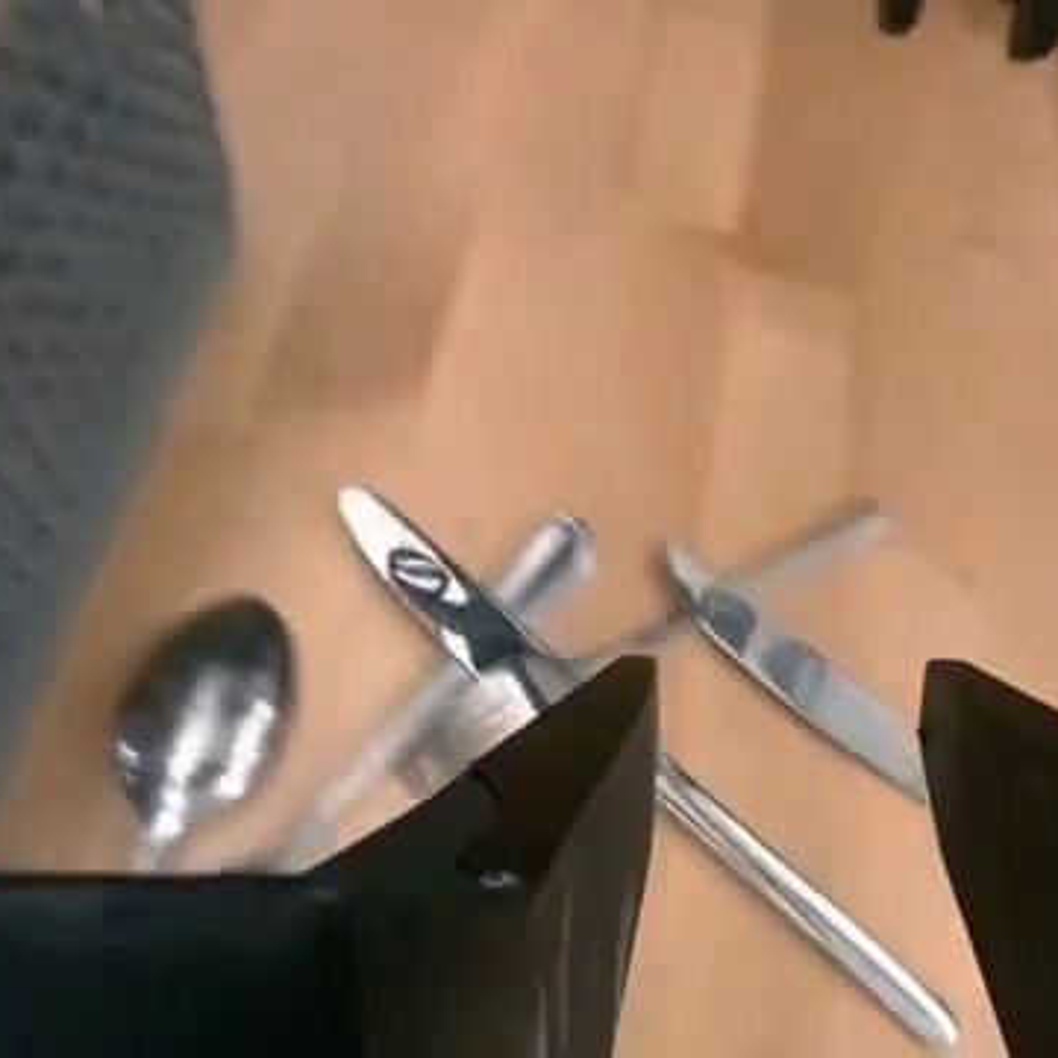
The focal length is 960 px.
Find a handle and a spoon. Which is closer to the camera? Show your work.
Handle: at (689, 803), depth ≈ 26.4 cm
Spoon: at (207, 709), depth ≈ 23.9 cm
Comparison: 23.9 < 26.4
Closer: spoon
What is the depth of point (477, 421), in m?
0.299
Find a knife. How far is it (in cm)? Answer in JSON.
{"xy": [780, 659], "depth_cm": 28.7}
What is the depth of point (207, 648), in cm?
24.5
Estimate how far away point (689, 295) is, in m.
0.338
